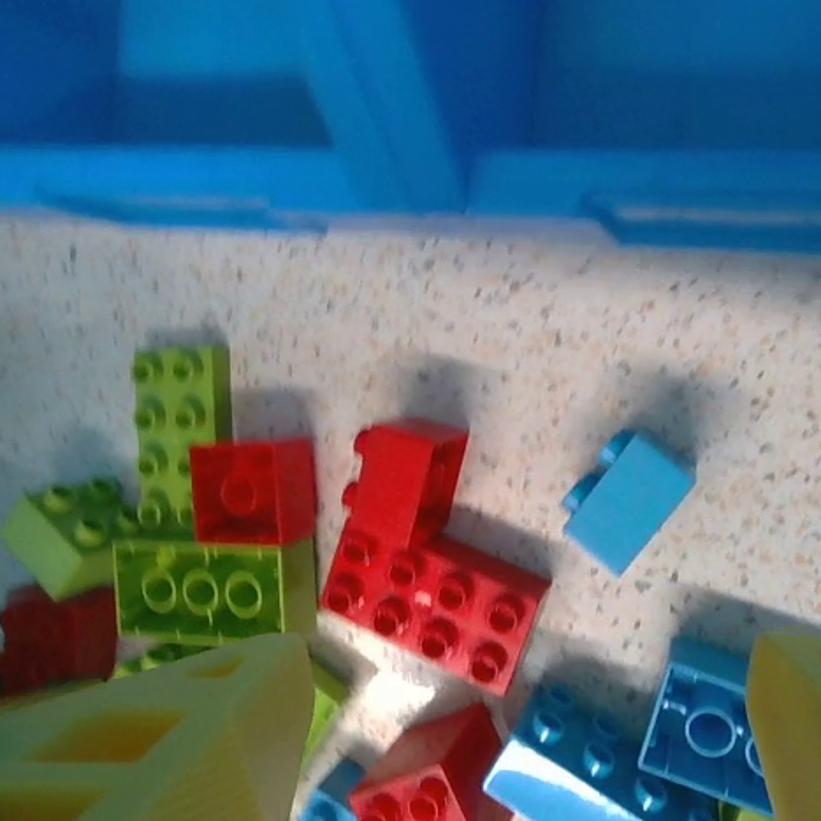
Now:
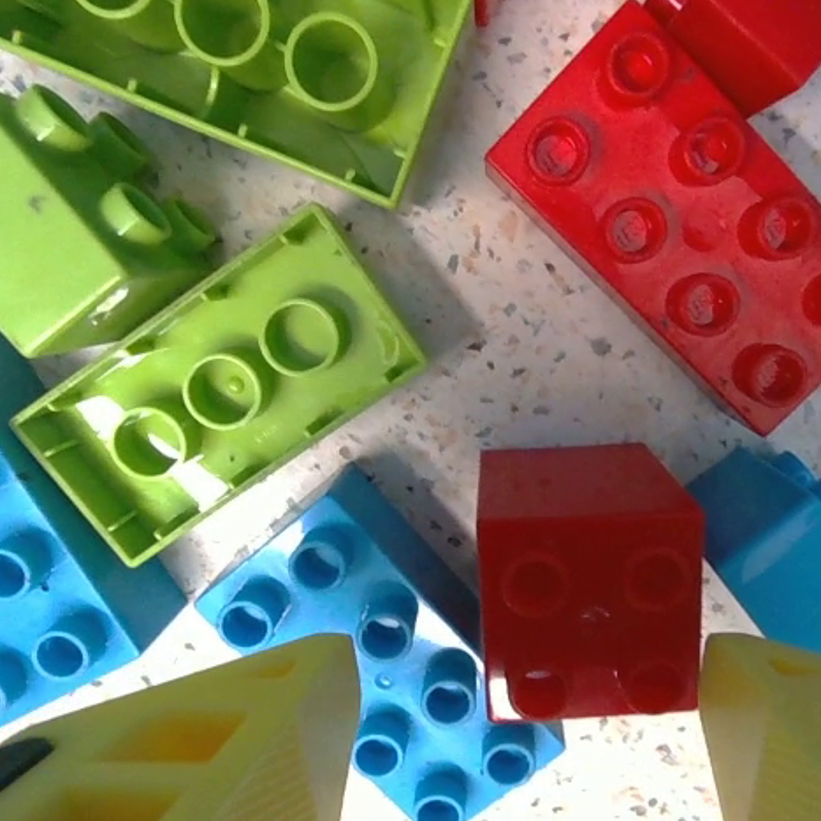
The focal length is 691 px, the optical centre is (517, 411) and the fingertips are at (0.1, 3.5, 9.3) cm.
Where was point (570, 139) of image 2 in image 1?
[344, 589]
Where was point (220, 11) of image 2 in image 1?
[198, 587]
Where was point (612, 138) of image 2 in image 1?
[362, 580]
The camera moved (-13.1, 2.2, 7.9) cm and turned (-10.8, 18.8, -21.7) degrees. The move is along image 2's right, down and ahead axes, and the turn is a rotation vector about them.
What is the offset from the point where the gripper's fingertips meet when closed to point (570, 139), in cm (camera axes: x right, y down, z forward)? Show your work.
Match in image 1: (344, 589)
Lens distortion: small
With the camera's turn undone = (344, 589) rotated by (10.8, -18.8, 21.7) degrees = (44, 341)
Disparity in x = 44 - 570 = -526 px
Pixels from centre = 44 - 517 = -473 px
Depth = (focal length * move right - pixels from centre * move ahead) / disparity = (691 * (-13.1) - (-473) * 7.9) / (-526) = (-9052.1 - (-3736.7)) / (-526) = -5315.4 / (-526) = 10.1 cm
Right of the camera = (x - centre x) * depth / focal length = (570 - 517) * 10.1 / 691 = 0.8 cm
Down from the camera = (y - centre y) * depth / focal length = (139 - 411) * 10.1 / 691 = -4.0 cm
Offset = (right, down, depth) - fingertips = (0.8, -4.0, 10.1) - (0.1, 3.5, 9.3) = (0.7, -7.5, 0.8) cm
Between the fingers? no
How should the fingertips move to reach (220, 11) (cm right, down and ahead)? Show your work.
Match in image 1: (198, 587)
Lens distortion: small
With the camera's turn undone = (198, 587) rotated by (10.8, -18.8, 21.7) degrees = (-159, 272)
Disparity in x = -159 - 220 = -379 px
Pixels from centre = -159 - 517 = -676 px
Depth = (focal length * move right - pixels from centre * move ahead) / disparity = (691 * (-13.1) - (-676) * 7.9) / (-379) = (-9052.1 - (-5340.4)) / (-379) = -3711.7 / (-379) = 9.8 cm
Right of the camera: about -4.3 cm
Down from the camera: about -5.8 cm
Offset = (right, down, depth) - fingertips = (-4.3, -5.8, 9.8) - (0.1, 3.5, 9.3) = (-4.4, -9.3, 0.5) cm
Between the fingers? no
